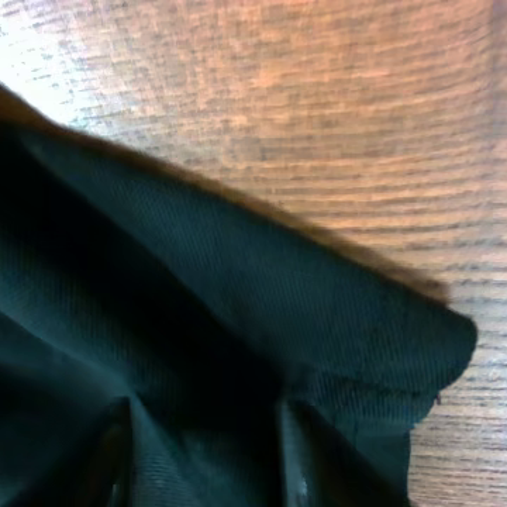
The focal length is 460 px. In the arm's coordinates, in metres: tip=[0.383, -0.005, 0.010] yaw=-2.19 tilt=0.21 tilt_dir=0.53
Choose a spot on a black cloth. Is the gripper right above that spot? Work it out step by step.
Black cloth: at (68, 338)
Where the gripper would land: (230, 377)
Gap right in the picture: about -0.036 m
Gap up in the picture: about 0.010 m
Picture right, in the arm's axes = (cos(yaw), sin(yaw)) = (cos(-2.19), sin(-2.19)) = (-0.580, -0.814)
Picture up, in the arm's axes = (-sin(yaw), cos(yaw)) = (0.814, -0.580)
Move = gap right * picture right + gap up * picture up = -0.036 * (-0.580, -0.814) + 0.010 * (0.814, -0.580) = (0.029, 0.024) m
Goal = tip + move = (0.383, -0.005) + (0.029, 0.024) = (0.412, 0.019) m
Distance to move = sqrt(0.029^2 + 0.024^2) = 0.038 m
Lined up (within 0.02 m)? 0.038 >= 0.02, so no
